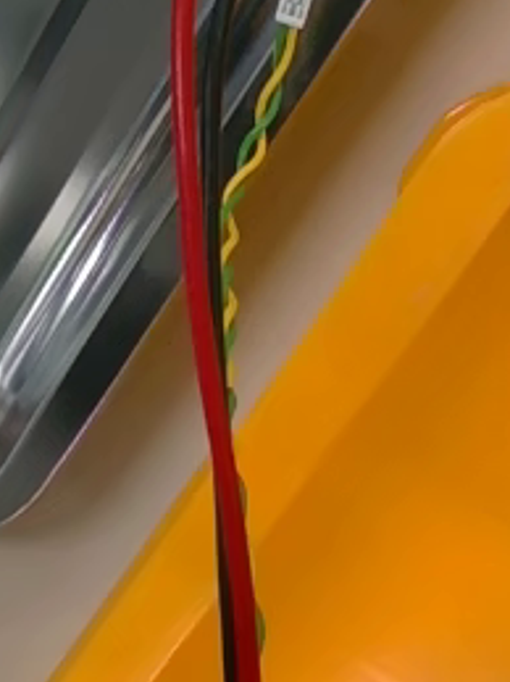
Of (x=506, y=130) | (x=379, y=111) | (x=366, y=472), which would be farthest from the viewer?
(x=366, y=472)

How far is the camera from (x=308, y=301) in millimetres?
250

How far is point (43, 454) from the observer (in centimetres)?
23.8

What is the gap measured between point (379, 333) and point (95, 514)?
12.4 centimetres

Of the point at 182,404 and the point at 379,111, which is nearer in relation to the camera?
the point at 379,111

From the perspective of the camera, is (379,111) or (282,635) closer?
(379,111)

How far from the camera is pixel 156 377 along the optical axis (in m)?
0.26

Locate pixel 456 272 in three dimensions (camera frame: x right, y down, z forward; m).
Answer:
(0.034, -0.011, 0.175)

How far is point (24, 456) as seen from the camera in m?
0.24

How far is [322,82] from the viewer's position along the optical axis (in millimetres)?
233

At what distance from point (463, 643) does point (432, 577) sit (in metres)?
0.02

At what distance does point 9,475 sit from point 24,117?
8.3cm

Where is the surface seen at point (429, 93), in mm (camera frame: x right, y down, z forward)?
(39, -55, 231)

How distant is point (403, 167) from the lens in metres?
0.21

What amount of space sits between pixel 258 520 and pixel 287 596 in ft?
0.29

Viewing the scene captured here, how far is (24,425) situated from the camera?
0.24m

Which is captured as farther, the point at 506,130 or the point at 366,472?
the point at 366,472

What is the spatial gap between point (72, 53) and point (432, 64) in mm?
81

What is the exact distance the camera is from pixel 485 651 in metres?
0.27

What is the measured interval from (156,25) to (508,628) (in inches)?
6.87

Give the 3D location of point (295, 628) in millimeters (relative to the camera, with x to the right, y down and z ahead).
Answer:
(11, 77, 277)

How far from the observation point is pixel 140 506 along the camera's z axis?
273 mm

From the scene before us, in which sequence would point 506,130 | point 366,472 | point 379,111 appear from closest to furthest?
1. point 506,130
2. point 379,111
3. point 366,472
